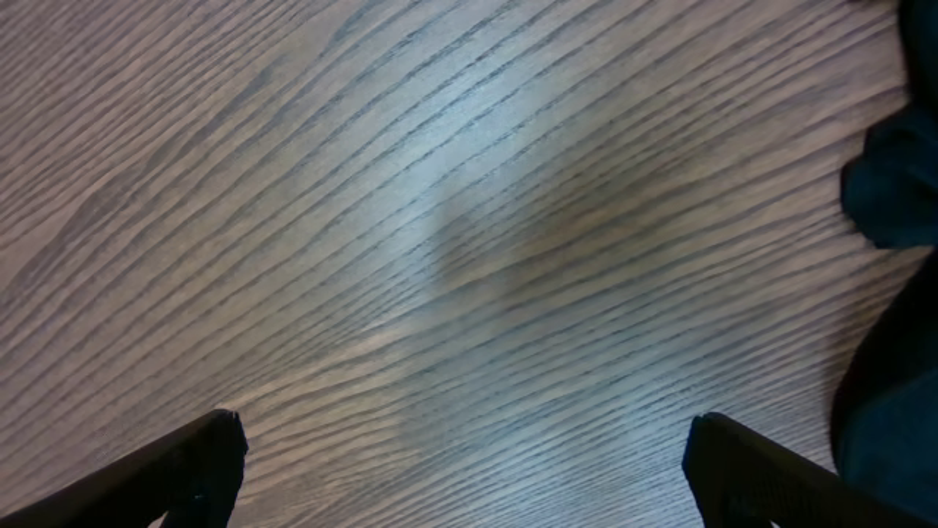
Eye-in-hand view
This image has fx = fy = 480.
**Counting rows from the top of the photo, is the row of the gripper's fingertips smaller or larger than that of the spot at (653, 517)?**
smaller

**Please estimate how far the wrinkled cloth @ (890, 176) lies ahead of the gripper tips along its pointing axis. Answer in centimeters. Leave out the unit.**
10.4

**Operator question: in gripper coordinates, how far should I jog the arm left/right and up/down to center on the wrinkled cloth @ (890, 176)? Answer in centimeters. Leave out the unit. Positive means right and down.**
[16.0, -2.7]

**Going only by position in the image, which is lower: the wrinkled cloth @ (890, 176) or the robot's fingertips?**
the robot's fingertips

